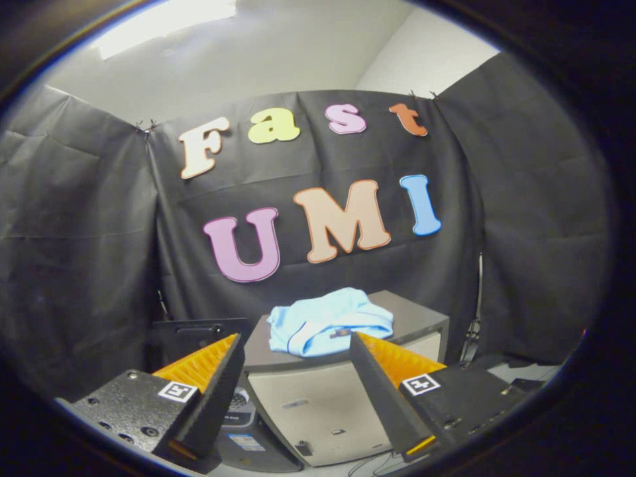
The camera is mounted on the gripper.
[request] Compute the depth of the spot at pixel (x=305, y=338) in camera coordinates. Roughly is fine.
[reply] Looks like 31 cm.
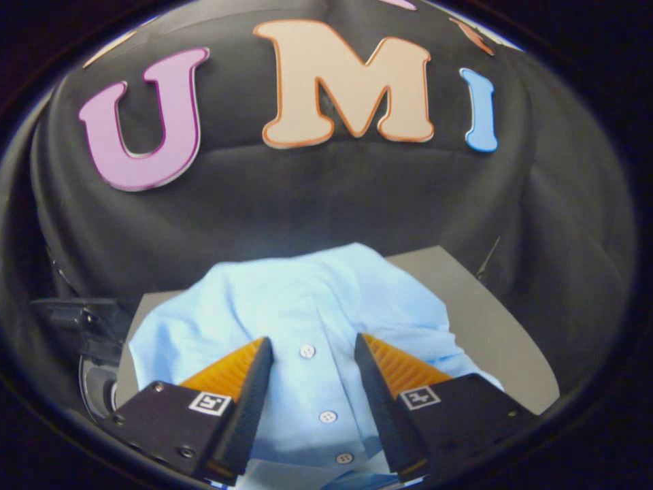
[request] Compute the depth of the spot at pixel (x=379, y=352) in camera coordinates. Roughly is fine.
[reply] Looks like 11 cm.
